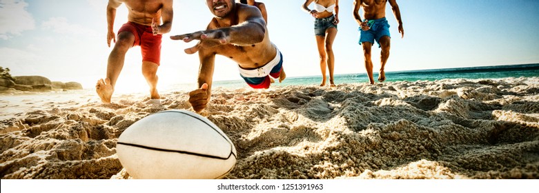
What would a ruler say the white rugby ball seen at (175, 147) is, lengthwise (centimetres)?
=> 26.0
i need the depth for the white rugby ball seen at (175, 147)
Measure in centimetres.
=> 55.6
